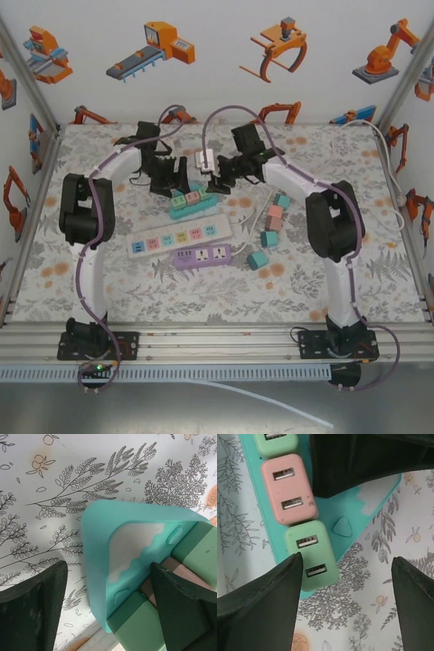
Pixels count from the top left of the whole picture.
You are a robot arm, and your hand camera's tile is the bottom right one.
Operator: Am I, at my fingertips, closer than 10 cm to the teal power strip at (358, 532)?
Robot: yes
